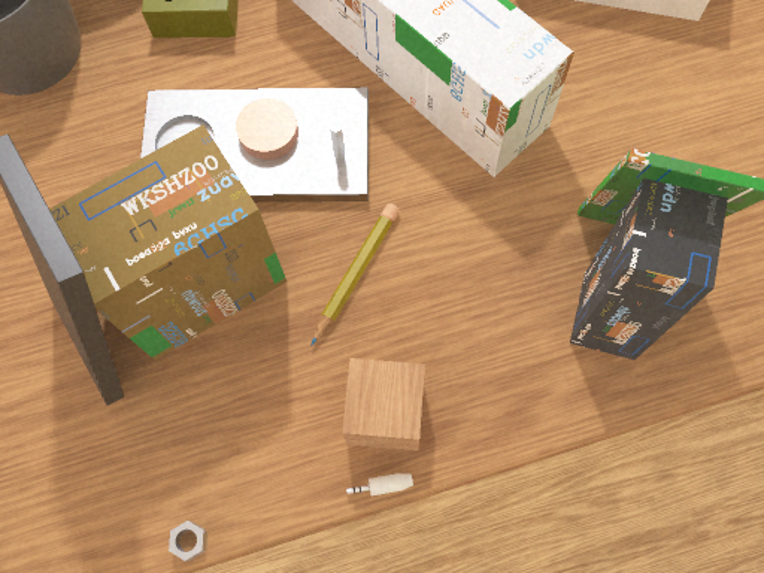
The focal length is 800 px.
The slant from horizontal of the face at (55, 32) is 84 deg.
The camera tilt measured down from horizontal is 70 deg.
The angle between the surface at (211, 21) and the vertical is 0 deg.
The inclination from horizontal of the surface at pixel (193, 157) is 0 deg.
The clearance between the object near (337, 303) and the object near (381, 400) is 3.2 centimeters.
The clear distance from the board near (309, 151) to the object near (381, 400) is 12.0 centimeters.
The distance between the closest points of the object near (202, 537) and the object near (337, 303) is 12.6 centimeters.
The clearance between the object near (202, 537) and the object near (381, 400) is 9.6 centimeters.
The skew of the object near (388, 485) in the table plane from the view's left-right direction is 10 deg.
